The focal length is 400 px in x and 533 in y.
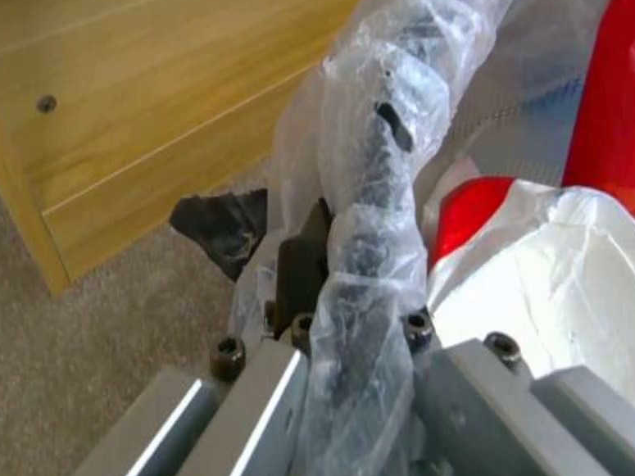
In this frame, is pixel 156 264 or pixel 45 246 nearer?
pixel 45 246

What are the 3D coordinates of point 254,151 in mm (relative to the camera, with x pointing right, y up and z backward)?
(-65, 67, -407)

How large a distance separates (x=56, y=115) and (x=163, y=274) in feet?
0.432

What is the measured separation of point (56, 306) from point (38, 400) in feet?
0.194

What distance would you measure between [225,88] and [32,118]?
0.152 metres

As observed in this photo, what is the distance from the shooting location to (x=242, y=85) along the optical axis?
0.361 metres

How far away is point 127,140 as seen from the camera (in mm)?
306

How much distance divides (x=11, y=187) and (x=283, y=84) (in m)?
0.229

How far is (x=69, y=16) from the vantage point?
0.336 meters

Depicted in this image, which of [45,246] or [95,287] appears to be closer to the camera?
[45,246]

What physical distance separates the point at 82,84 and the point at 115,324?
0.499ft

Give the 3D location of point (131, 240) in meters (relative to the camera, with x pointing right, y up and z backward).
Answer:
(-0.171, -0.002, -0.359)

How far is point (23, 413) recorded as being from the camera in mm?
294

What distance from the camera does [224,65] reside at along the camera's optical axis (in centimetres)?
36.4

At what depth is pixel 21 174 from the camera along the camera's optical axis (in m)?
0.244

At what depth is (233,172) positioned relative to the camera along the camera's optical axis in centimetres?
40.3

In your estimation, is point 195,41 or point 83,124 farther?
point 195,41

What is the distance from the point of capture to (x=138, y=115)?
0.317 meters

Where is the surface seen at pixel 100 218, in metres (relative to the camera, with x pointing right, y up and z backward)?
(-0.175, 0.012, -0.311)

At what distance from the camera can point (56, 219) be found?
0.914ft

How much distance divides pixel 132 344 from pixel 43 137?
0.142 metres
